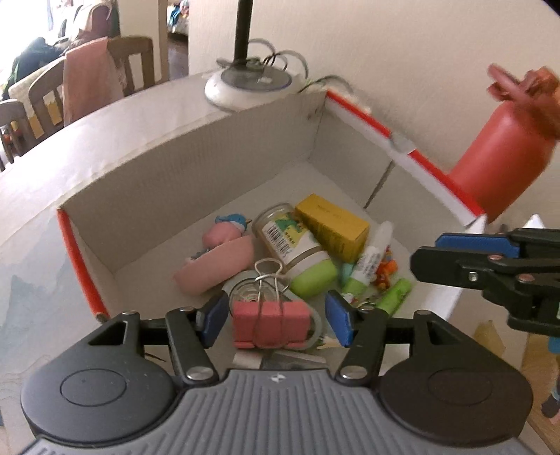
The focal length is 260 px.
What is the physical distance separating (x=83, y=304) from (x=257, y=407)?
235 millimetres

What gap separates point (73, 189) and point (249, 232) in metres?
0.243

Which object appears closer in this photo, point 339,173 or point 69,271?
point 69,271

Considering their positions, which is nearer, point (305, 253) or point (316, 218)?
point (305, 253)

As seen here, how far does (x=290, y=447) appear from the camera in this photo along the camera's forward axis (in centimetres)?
3.6

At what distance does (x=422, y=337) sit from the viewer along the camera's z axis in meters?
0.072

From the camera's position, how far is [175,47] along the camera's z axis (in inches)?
89.15

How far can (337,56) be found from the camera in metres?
0.468

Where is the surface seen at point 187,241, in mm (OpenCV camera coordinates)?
(-88, 8, 245)

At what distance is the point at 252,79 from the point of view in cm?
38.8

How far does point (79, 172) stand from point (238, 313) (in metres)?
0.306

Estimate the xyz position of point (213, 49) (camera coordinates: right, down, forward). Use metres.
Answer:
(-0.215, -0.616, 0.701)

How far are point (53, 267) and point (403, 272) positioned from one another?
0.383 meters

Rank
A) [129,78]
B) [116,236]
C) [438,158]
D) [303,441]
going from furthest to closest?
[129,78]
[438,158]
[116,236]
[303,441]

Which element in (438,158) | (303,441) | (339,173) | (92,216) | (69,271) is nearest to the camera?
(303,441)

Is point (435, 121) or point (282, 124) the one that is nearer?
point (282, 124)

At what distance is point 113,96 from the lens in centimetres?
66.0

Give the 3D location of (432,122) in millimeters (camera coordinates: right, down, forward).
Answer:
(298, -215, 412)

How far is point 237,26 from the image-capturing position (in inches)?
13.30

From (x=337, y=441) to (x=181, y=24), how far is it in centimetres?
350.7

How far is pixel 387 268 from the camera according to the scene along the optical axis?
241 millimetres

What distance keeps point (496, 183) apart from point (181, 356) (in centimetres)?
34.8

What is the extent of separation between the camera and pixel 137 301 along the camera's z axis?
0.203 metres
